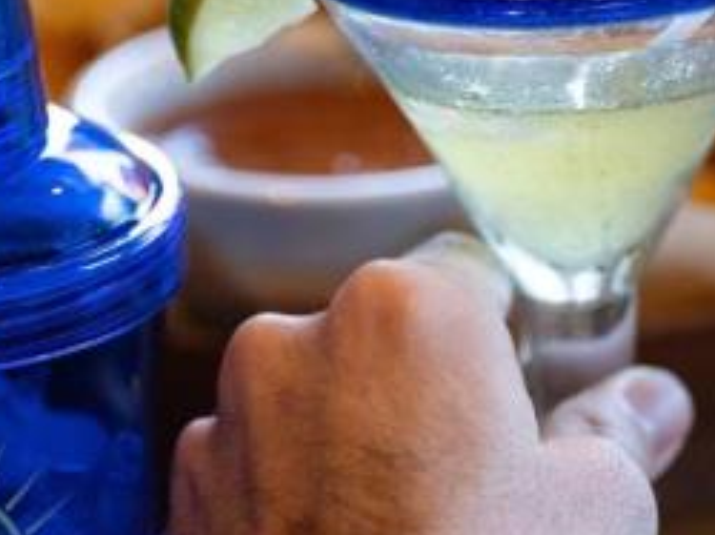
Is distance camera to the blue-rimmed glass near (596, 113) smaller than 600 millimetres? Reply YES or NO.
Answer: NO.
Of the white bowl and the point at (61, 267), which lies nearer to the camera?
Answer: The closer one is the point at (61, 267).
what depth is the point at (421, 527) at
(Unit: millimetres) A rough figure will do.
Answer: It's roughly 780 millimetres from the lens.
